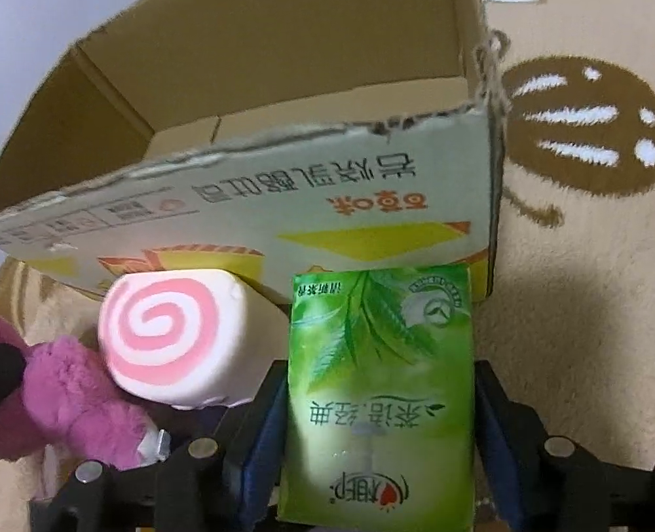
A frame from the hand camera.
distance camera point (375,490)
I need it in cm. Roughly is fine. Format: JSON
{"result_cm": 9}
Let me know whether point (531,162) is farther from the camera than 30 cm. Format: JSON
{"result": false}
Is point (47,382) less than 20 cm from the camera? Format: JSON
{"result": true}
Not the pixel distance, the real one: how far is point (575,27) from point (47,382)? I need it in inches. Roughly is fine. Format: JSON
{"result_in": 15}
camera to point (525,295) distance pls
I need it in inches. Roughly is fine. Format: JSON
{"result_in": 6}
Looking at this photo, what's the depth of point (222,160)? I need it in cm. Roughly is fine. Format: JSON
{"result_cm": 9}
